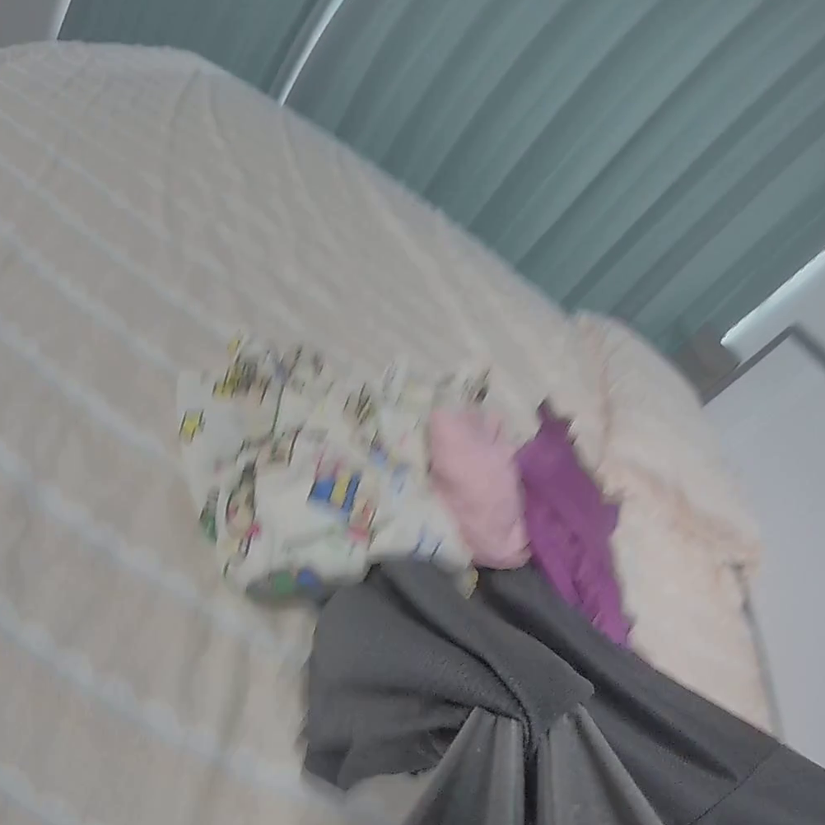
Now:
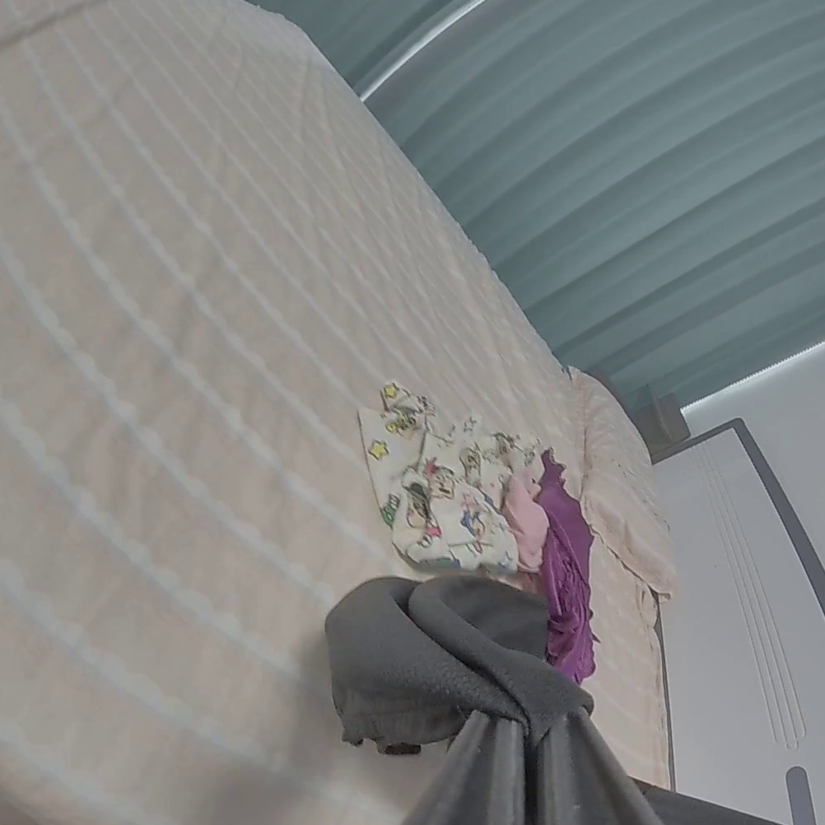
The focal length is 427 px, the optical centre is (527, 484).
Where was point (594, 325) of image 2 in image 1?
[597, 263]
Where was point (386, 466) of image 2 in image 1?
[205, 447]
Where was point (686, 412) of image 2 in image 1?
[730, 337]
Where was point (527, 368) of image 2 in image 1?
[507, 313]
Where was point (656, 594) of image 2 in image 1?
[737, 566]
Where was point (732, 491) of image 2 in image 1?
[807, 411]
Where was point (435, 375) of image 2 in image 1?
[340, 325]
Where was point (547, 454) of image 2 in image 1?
[545, 405]
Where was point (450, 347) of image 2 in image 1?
[374, 294]
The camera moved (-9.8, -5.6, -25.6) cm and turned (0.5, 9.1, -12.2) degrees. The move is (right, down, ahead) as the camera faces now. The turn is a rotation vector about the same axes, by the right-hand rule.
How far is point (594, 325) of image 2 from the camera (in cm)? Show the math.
Same point in image 1: (597, 263)
Lens distortion: too large to triangulate
Depth ~ 167.1 cm
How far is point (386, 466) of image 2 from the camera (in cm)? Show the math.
Same point in image 1: (205, 447)
Lens distortion: too large to triangulate
Depth ~ 48.2 cm
